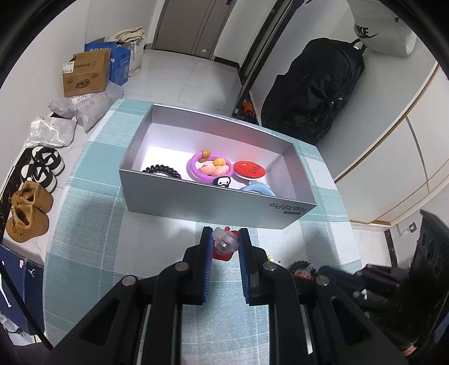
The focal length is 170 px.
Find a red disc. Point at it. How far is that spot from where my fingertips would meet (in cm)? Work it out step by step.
Where the fingertips would meet: pixel (223, 236), depth ≈ 13.1 cm
Red disc: pixel (249, 170), depth ≈ 21.7 cm
Forward = object depth - fingertip depth = 21.7 - 13.1 = 8.6 cm
Right of the fingertips ≈ 3.3 cm
Down from the fingertips ≈ -6.2 cm
Total distance = √(forward² + right² + down²) = √(8.6² + 3.3² + (-6.2)²) = 11.1 cm
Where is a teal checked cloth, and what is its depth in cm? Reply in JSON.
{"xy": [92, 219], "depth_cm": 13.0}
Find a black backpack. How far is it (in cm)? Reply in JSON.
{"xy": [314, 93], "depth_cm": 37.8}
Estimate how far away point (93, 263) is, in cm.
11.0
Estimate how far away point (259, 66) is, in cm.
76.4
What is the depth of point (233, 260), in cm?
16.3
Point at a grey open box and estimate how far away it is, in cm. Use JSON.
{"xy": [202, 201], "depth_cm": 13.9}
